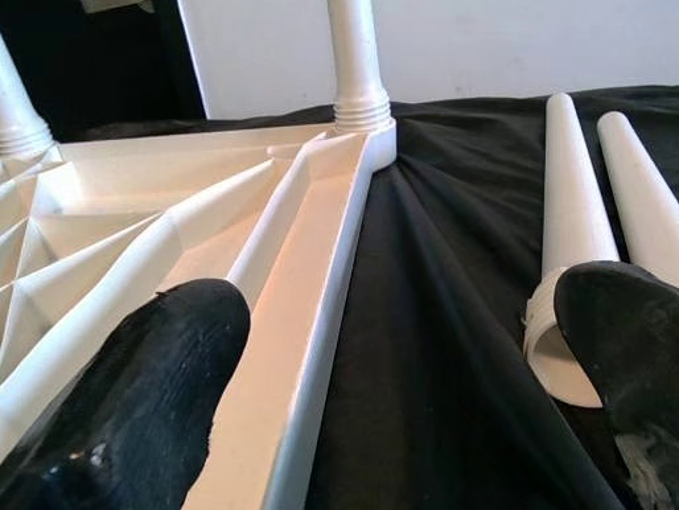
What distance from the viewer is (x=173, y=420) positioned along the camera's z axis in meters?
0.072

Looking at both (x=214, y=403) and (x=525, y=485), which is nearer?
(x=214, y=403)

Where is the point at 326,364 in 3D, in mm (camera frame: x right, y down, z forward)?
(-5, 42, 206)

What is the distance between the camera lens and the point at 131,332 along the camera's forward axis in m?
0.076

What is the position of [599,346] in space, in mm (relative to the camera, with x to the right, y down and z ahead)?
(42, 15, 85)

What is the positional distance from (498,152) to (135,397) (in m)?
0.410

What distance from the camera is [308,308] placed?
216mm

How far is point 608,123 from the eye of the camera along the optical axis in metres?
0.436

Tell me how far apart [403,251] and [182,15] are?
550 mm

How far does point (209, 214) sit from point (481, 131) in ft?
0.994

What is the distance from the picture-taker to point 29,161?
1.550 feet

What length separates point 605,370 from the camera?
0.083 m

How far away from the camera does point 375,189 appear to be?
0.378m

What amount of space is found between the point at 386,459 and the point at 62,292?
18.0 cm

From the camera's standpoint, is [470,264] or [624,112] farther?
[624,112]

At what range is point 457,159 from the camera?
1.393ft

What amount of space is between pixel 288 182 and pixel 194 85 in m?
0.456

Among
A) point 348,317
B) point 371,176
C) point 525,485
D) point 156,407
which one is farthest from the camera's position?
point 371,176

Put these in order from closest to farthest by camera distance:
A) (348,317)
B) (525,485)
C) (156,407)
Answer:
(156,407) → (525,485) → (348,317)

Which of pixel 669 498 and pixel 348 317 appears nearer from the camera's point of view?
pixel 669 498

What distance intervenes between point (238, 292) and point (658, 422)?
73 millimetres

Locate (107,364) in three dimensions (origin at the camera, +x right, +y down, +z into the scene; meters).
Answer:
(-0.030, 0.014, 0.070)

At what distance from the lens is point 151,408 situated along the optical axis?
67 mm
